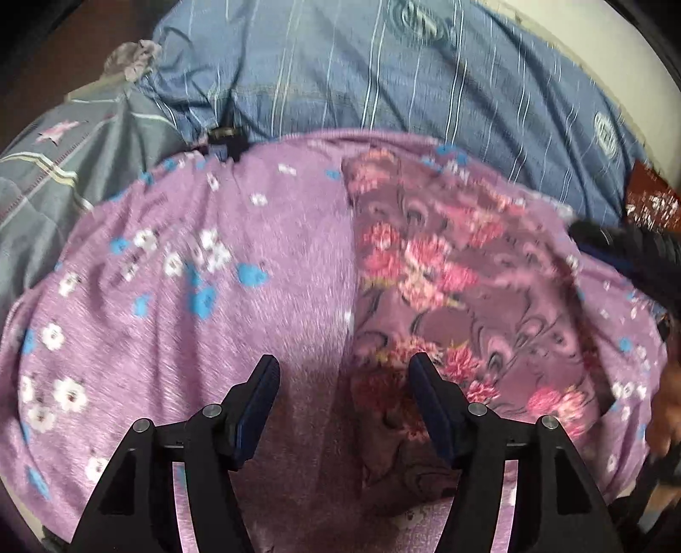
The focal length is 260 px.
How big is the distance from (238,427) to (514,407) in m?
0.146

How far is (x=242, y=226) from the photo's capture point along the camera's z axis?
227 mm

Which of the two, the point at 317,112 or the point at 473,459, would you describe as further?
the point at 317,112

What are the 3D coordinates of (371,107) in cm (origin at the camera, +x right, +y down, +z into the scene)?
(5.0, -33.4, 39.4)

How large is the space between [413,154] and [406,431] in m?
0.456

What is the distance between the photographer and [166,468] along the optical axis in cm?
5.1

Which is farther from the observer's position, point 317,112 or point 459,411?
point 317,112

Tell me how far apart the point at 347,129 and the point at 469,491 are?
0.506 meters

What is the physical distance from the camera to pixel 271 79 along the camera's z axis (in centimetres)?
35.3

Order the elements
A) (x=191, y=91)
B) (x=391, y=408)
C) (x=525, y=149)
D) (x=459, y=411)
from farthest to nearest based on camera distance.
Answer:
(x=525, y=149), (x=191, y=91), (x=391, y=408), (x=459, y=411)

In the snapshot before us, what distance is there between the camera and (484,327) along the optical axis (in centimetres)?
14.6

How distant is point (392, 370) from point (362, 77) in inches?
19.54

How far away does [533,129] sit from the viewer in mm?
386

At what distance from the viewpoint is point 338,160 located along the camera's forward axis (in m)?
0.386

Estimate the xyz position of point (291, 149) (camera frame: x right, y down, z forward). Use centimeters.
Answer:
(-9.1, -24.5, 40.1)

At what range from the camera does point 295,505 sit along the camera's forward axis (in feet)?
0.277

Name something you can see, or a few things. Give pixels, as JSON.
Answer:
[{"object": "purple flowered sheet", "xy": [264, 272]}, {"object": "small floral garment", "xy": [460, 298]}]

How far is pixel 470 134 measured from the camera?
0.416m
